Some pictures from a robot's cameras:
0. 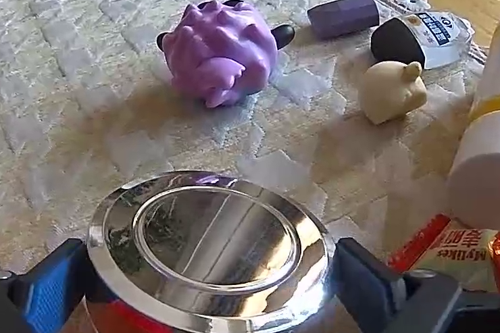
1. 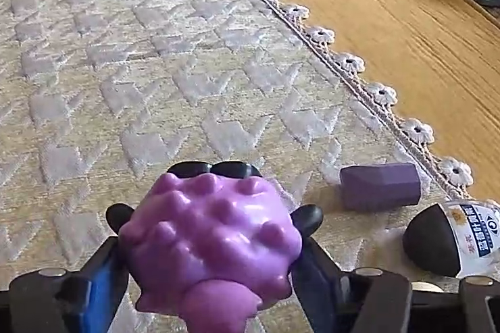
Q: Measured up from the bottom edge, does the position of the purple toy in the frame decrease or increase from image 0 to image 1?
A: Decrease
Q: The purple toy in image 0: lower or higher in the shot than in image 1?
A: Higher
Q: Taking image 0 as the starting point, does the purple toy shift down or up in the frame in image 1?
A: Down
